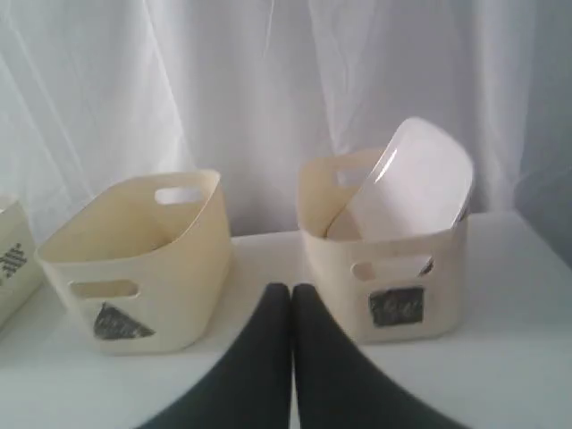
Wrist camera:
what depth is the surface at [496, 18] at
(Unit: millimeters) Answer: About 636 mm
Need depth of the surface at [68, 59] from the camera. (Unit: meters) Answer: About 0.718 m
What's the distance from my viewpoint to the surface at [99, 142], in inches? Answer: About 30.8 in
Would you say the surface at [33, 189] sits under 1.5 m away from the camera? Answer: Yes
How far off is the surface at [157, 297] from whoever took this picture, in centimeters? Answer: About 47.2 cm
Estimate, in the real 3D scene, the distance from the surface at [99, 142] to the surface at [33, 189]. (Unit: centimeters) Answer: About 17.4 cm
